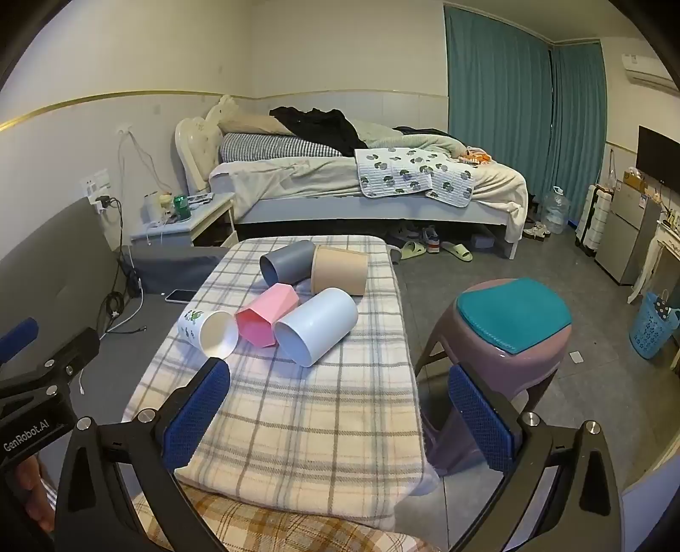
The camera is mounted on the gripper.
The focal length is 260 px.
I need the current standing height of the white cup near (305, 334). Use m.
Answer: 0.067
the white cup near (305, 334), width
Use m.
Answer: 0.066
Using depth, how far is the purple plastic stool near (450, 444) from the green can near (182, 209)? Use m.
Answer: 1.250
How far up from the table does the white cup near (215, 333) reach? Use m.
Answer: 0.067
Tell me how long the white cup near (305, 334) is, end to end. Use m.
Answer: 0.116
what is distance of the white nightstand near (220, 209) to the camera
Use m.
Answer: 1.206
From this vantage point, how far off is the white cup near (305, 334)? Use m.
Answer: 0.301
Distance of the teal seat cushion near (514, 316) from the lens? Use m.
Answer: 0.449
